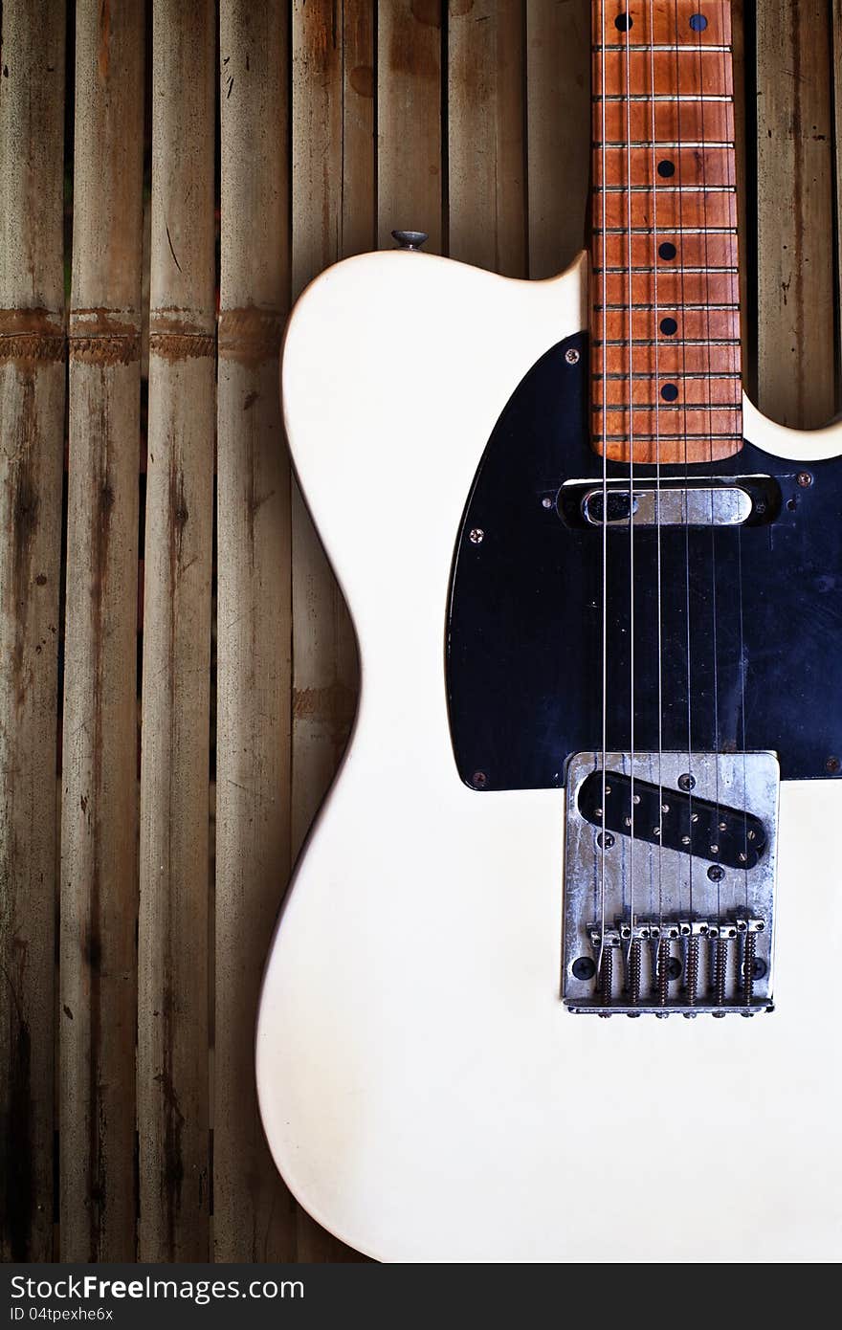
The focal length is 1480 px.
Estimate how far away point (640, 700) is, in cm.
55.1
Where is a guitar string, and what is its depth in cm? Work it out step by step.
Position in the image: (740, 617)
Edge pixels: (726, 6), (746, 917)
Size in the image = √((746 − 726)² + (917 − 6)²) = 911 px
Actual size ≈ 34.5 cm
Depth = focal length × actual size / size in the image = 1480 × 34.5 / 911 = 56.0 cm
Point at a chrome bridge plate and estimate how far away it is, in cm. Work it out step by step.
Position in the image: (671, 886)
Edge pixels: (657, 1013), (684, 753)
Size in the image = √((684 − 657)² + (1013 − 753)²) = 261 px
Actual size ≈ 9.7 cm
Depth = focal length × actual size / size in the image = 1480 × 9.7 / 261 = 55.0 cm
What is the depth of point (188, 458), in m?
0.64
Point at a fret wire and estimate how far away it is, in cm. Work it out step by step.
Position in the image: (668, 342)
Edge pixels: (590, 342), (740, 341)
Size in the image = √((740 − 590)² + (342 − 341)²) = 150 px
Actual size ≈ 5.6 cm
Depth = focal length × actual size / size in the image = 1480 × 5.6 / 150 = 55.3 cm
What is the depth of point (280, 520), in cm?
63.8
